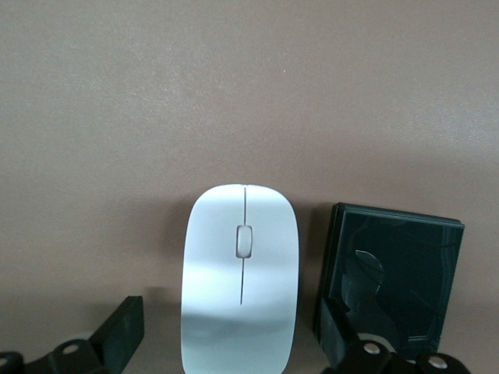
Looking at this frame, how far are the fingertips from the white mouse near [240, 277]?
My estimate: 2.4 centimeters.
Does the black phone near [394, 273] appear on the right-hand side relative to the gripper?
Yes.
